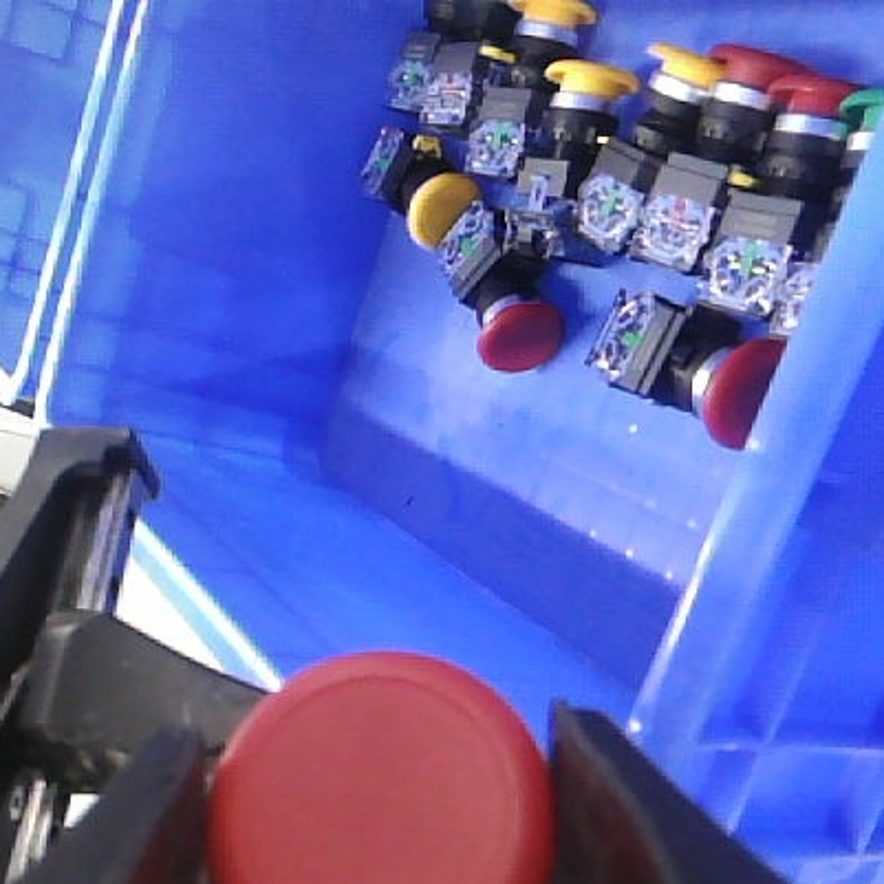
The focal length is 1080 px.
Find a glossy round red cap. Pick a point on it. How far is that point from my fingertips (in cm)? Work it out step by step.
Where the fingertips would meet: at (379, 799), depth ≈ 11.7 cm
Glossy round red cap: at (382, 825), depth ≈ 10.3 cm
Ahead = object depth - fingertip depth = 10.3 - 11.7 = -1.4 cm
Right of the fingertips ≈ 0.0 cm
Down from the fingertips ≈ -0.1 cm
Straight-line distance = √(ahead² + right² + down²) = √((-1.4)² + 0.0² + (-0.1)²) = 1.4 cm
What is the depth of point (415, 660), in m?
0.111
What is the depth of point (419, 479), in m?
0.503
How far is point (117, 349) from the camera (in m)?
0.506
